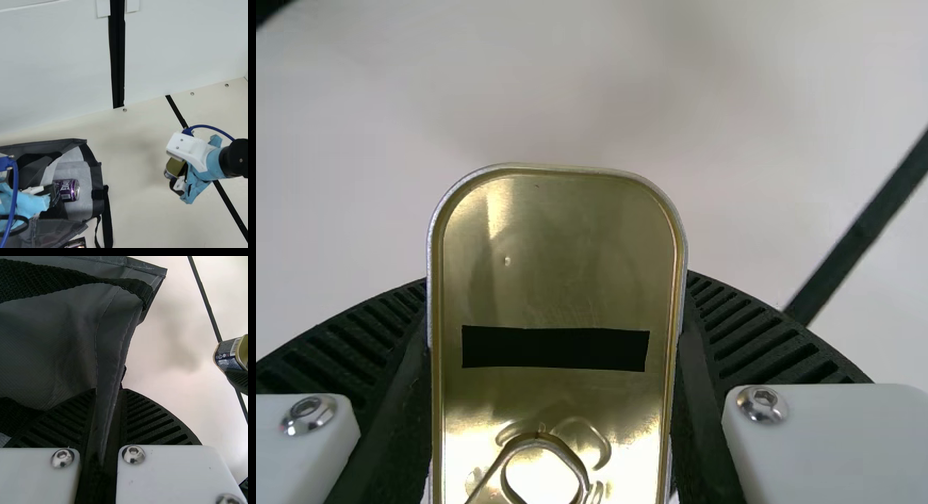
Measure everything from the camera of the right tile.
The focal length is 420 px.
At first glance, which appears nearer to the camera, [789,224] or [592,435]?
[592,435]

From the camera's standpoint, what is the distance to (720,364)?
80mm

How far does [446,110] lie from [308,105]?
0.214 ft

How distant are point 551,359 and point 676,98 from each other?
0.595 ft

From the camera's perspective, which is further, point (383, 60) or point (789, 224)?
point (789, 224)

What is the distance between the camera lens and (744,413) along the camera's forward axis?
6.3cm

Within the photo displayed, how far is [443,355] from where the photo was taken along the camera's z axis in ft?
0.301

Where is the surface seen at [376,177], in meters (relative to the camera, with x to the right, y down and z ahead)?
(-0.108, -0.037, 0.208)

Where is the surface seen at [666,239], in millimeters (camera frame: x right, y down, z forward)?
(17, -3, 93)

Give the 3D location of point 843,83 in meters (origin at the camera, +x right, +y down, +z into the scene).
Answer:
(0.147, -0.098, 0.243)

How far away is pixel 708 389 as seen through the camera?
7.4cm

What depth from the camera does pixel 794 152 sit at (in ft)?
0.786

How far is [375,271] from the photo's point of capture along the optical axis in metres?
0.209

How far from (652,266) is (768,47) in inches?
8.06

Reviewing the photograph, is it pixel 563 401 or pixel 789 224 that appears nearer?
pixel 563 401

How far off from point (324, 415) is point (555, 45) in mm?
207

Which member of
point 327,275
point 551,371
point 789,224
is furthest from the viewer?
point 789,224

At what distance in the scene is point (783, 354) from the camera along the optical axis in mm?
79

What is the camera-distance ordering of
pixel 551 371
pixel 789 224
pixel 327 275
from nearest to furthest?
1. pixel 551 371
2. pixel 327 275
3. pixel 789 224

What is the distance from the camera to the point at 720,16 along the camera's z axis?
231 mm

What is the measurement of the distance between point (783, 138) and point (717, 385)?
8.07 inches

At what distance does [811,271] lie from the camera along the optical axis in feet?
0.800

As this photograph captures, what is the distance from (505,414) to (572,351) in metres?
0.020
